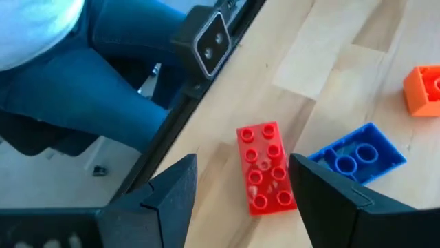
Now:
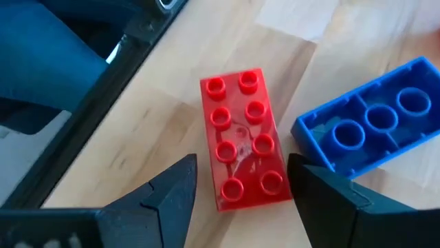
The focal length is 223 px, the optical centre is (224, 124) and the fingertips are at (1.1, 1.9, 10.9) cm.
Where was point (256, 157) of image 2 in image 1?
[274, 181]
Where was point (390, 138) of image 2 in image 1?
[353, 177]
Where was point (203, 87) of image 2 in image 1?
[239, 134]
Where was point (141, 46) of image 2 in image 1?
[191, 100]
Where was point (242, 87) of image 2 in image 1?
[264, 135]
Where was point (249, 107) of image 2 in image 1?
[269, 149]
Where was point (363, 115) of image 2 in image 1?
[334, 162]
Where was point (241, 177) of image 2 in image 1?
[265, 194]
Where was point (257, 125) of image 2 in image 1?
[274, 161]
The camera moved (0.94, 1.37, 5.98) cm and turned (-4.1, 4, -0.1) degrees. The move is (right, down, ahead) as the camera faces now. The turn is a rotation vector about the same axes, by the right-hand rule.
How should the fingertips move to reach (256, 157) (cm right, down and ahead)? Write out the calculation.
Same point in image 1: (274, 181)
Lens distortion: small
Corrected for the turn = (274, 181) rotated by (4.1, -4, 0.1) degrees = (257, 164)
Parallax in y = 164 - 157 = 7 px, too small to triangulate
Depth by eye ≈ 9.5 cm
Right of the camera = (x - centre x) × depth / focal length = (256 - 224) × 9.5 / 223 = 1.4 cm
Down from the camera = (y - centre y) × depth / focal length = (157 - 124) × 9.5 / 223 = 1.4 cm
From the fingertips = (right, down, depth) - fingertips = (1.4, 1.4, 9.5) - (1.1, 1.9, 10.9) = (0.3, -0.5, -1.4) cm
Between the fingers? yes
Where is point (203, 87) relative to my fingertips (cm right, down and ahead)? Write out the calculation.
Same point in image 1: (239, 134)
Lens distortion: small
Corrected for the turn = (239, 134) rotated by (4.1, -4, 0.1) degrees = (223, 118)
Parallax in y = 118 - 87 = 31 px
Pixels from centre = 118 - 124 = -6 px
Depth = (focal length × move down - pixels from centre × move ahead) / parallax = (223 × 1.37 - (-6) × 5.98) / 31 = (305.51 - (-35.88)) / 31 = 341.39 / 31 = 11.0 cm
Right of the camera = (x - centre x) × depth / focal length = (203 - 224) × 11.0 / 223 = -1.0 cm
Down from the camera = (y - centre y) × depth / focal length = (87 - 124) × 11.0 / 223 = -1.8 cm
From the fingertips = (right, down, depth) - fingertips = (-1.0, -1.8, 11.0) - (1.1, 1.9, 10.9) = (-2.1, -3.7, 0.1) cm
Between the fingers? no
